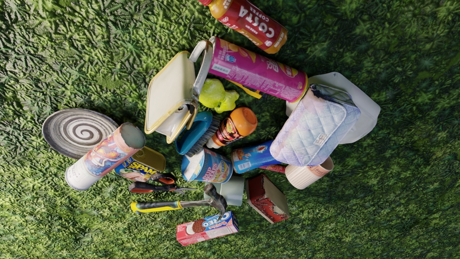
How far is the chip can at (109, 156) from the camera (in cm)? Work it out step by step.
Opposite edges: (68, 184), (140, 130)
Real span parallel to the image plane ~ 21.0 cm
Span in pixels = sqrt((140 - 68)**2 + (184 - 130)**2) = 90 px
Focal length ~ 330 px
Depth = focal length * real span / span in pixels = 330 * 21.0 / 90 = 77.0 cm
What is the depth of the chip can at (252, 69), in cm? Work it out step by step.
Opposite edges: (212, 55), (305, 91)
Real span parallel to the image plane ~ 19.9 cm
Span in pixels = sqrt((305 - 212)**2 + (91 - 55)**2) = 100 px
Depth = focal length * real span / span in pixels = 330 * 19.9 / 100 = 65.7 cm
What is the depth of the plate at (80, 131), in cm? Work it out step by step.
Opposite edges: (57, 151), (103, 114)
Real span parallel to the image plane ~ 13.9 cm
Span in pixels = sqrt((103 - 57)**2 + (151 - 114)**2) = 59 px
Depth = focal length * real span / span in pixels = 330 * 13.9 / 59 = 77.7 cm
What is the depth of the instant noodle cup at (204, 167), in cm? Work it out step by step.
Opposite edges: (181, 164), (232, 166)
Real span parallel to the image plane ~ 13.3 cm
Span in pixels = sqrt((232 - 181)**2 + (166 - 164)**2) = 51 px
Depth = focal length * real span / span in pixels = 330 * 13.3 / 51 = 86.1 cm
